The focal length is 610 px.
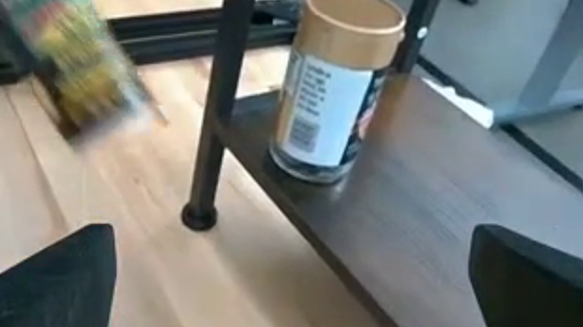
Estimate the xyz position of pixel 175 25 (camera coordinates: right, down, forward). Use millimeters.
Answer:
(-142, -169, 731)

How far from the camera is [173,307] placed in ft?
1.425

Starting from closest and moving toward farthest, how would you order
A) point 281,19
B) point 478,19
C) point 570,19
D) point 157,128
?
point 157,128 → point 281,19 → point 570,19 → point 478,19

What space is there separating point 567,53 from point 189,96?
6.333ft

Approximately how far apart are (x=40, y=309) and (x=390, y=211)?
0.333 m

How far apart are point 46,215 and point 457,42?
2550 mm

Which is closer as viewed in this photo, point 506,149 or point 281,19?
point 506,149

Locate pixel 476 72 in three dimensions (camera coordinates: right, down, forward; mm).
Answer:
(756, -378, 2575)

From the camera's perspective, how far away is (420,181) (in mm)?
422

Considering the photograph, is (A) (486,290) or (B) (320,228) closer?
(A) (486,290)

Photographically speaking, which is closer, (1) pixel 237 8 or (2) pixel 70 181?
(1) pixel 237 8

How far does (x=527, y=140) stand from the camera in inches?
89.64

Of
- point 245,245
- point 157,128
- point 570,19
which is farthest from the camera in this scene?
point 570,19

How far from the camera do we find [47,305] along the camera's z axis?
0.075 meters

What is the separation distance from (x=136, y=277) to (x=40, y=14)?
0.772 ft

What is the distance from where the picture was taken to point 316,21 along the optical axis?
337 mm

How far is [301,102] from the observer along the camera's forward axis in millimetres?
363

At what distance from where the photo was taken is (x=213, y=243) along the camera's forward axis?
1.608ft

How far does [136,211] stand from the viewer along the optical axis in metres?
0.496

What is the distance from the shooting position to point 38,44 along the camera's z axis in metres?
0.271

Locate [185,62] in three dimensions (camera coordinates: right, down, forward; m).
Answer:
(-0.122, -0.115, 0.687)

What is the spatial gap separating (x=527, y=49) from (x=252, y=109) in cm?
268.1

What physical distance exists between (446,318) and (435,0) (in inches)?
10.63
